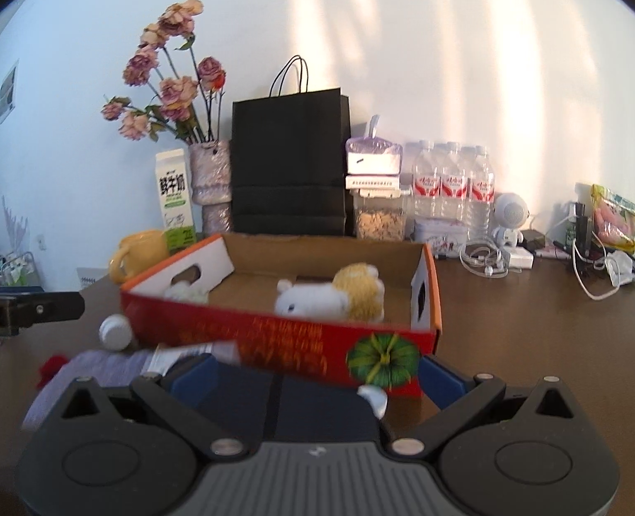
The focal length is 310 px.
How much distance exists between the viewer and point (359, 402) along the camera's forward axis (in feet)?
0.60

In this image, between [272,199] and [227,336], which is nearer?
[227,336]

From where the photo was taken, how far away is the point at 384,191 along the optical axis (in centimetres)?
55.8

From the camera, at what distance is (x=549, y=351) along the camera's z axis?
267 millimetres

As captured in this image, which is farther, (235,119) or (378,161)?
(235,119)

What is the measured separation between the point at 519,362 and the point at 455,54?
65.0 centimetres

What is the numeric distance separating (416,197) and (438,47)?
1.221 ft

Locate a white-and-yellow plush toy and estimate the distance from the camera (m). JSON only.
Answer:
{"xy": [334, 296], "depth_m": 0.312}

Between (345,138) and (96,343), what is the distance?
0.56 m

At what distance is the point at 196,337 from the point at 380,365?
0.17 m

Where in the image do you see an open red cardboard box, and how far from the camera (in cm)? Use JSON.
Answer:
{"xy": [301, 345], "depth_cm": 24.1}

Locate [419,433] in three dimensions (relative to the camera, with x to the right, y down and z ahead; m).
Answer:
(0.023, 0.038, 0.058)

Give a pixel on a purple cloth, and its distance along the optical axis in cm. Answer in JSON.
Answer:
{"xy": [94, 370], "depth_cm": 23.6}

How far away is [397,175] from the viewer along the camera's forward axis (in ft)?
1.80

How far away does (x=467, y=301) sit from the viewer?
1.306 feet

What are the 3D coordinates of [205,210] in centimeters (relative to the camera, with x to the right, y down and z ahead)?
(-26.9, -11.8, 70.5)

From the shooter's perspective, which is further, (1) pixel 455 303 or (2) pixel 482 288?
(2) pixel 482 288

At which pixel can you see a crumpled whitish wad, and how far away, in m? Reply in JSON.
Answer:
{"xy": [187, 291], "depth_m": 0.334}

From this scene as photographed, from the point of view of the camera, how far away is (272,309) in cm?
39.6

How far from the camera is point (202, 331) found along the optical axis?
269 mm

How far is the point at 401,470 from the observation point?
4.5cm
